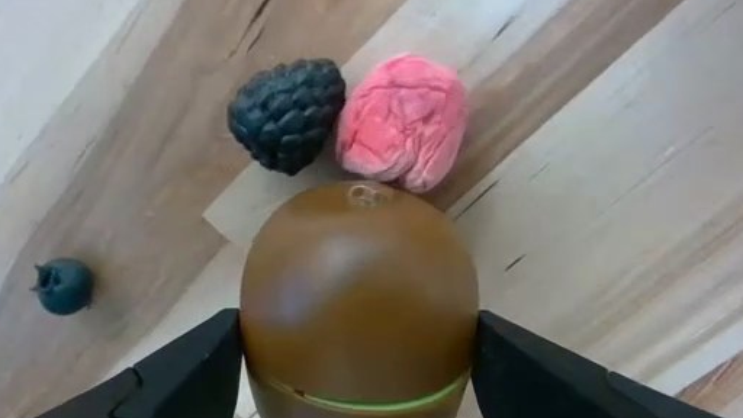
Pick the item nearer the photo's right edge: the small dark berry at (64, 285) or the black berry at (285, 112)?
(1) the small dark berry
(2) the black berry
(2)
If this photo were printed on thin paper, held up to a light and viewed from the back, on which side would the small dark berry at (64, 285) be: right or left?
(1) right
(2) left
(1)
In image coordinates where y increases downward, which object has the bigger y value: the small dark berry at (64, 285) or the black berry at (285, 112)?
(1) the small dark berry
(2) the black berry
(1)
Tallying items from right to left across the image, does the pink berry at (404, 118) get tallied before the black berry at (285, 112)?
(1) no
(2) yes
(2)
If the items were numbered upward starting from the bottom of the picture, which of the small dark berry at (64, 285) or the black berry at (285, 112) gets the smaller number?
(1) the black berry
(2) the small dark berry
(2)
